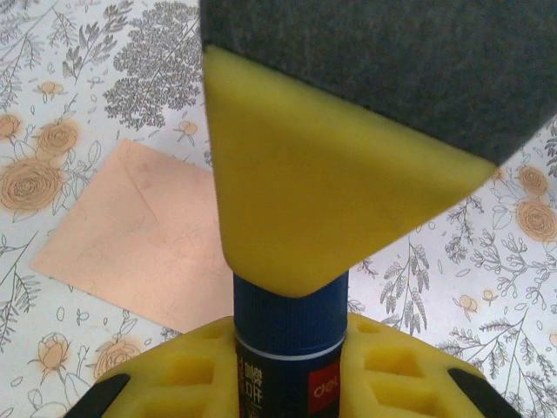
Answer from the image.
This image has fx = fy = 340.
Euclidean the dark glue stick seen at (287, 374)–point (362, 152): 2 inches
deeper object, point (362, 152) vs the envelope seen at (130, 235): the envelope seen at (130, 235)
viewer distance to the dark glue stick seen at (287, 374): 3 inches
